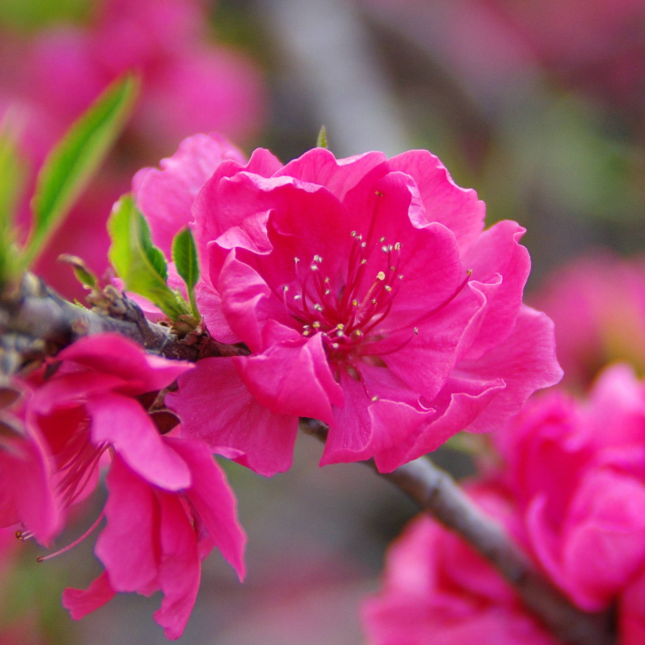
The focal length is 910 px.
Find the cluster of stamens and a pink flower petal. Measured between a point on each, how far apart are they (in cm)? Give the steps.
Cluster of stamens: at (355, 297), depth: about 11.7 cm
Pink flower petal: at (176, 565), depth: about 9.8 cm
Gap in the image plane: about 3.7 cm
Depth gap = 11.7 - 9.8 = 1.9 cm
Total distance = sqrt(gap in the image plane^2 + depth gap^2) = sqrt(3.7^2 + 1.9^2) = 4.2 cm
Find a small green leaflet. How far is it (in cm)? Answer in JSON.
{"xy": [77, 160], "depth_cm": 9.2}
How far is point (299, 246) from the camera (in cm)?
11.2
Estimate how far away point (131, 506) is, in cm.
9.3
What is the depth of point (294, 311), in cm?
11.5
